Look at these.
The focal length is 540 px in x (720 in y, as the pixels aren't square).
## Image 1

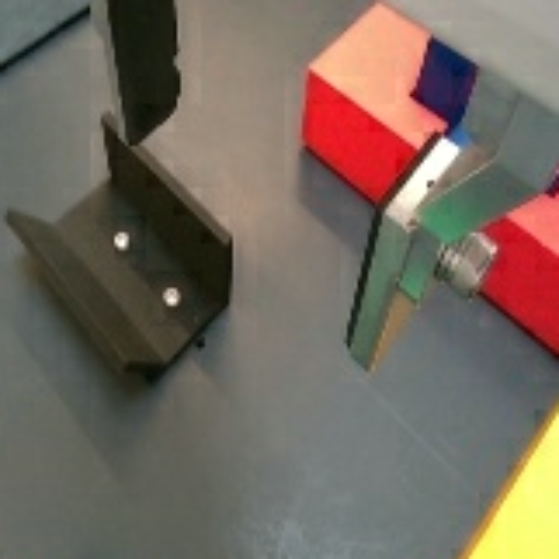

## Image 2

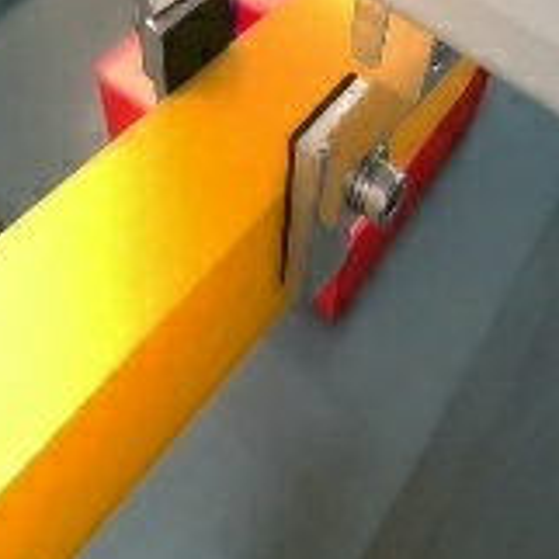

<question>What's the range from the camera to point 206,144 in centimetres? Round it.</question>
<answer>14 cm</answer>
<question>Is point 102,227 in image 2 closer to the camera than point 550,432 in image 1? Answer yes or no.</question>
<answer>Yes</answer>
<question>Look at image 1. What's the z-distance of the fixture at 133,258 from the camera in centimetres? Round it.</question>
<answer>36 cm</answer>
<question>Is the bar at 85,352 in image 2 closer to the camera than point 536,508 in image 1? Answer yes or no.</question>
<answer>Yes</answer>
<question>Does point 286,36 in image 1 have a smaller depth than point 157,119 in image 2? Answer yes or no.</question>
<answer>No</answer>
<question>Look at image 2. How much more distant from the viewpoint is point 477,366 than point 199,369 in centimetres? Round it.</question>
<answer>23 cm</answer>
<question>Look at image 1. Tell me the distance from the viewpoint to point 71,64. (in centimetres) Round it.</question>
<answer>47 cm</answer>
